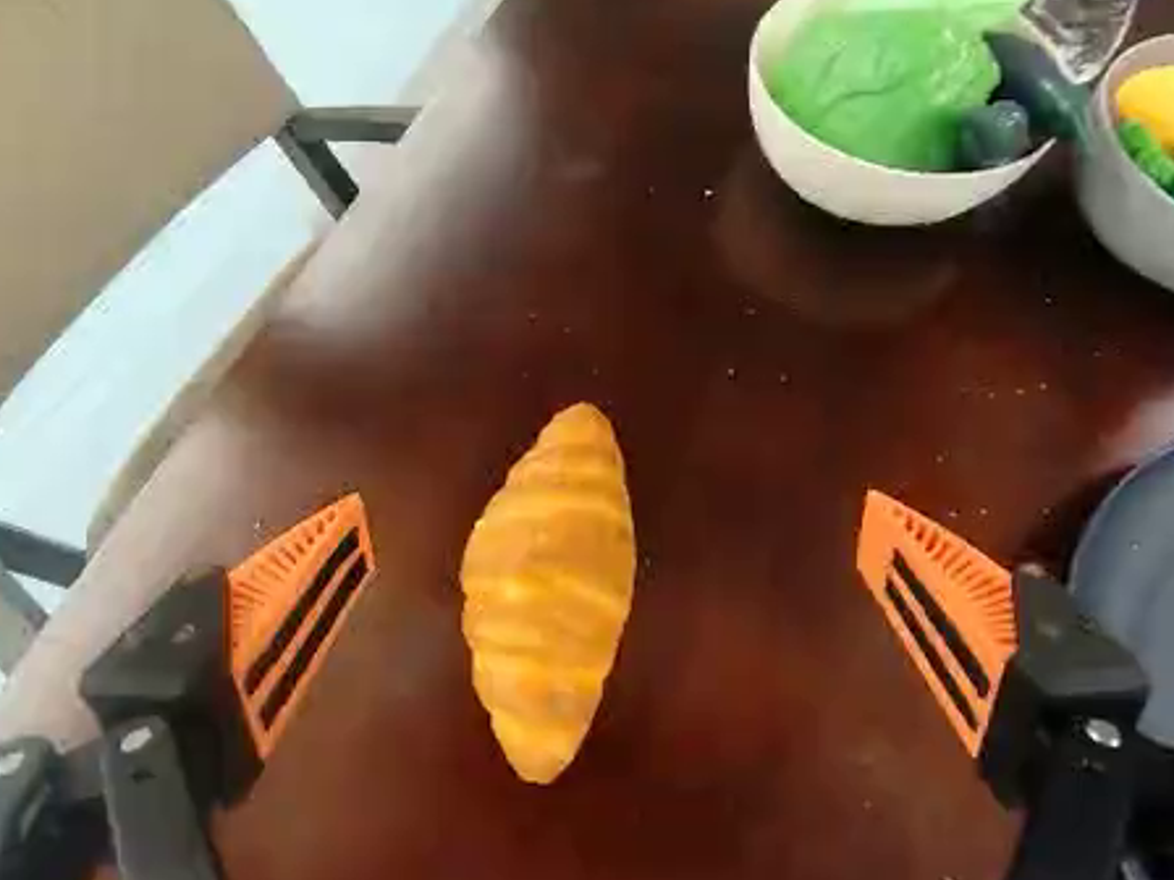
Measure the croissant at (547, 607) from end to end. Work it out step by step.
Actual size: about 13.5 cm
Opposite edges: (547, 425), (547, 781)
Apparent size = 781 - 425 = 356 px
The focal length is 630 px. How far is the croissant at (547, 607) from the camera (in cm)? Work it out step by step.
Distance = focal length * actual size / apparent size = 630 * 13.5 / 356 = 23.9 cm
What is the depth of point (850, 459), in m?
0.29
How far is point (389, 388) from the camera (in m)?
0.31
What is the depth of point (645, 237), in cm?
36.0
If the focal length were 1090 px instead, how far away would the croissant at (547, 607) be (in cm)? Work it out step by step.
Distance = focal length * actual size / apparent size = 1090 * 13.5 / 356 = 41.3 cm
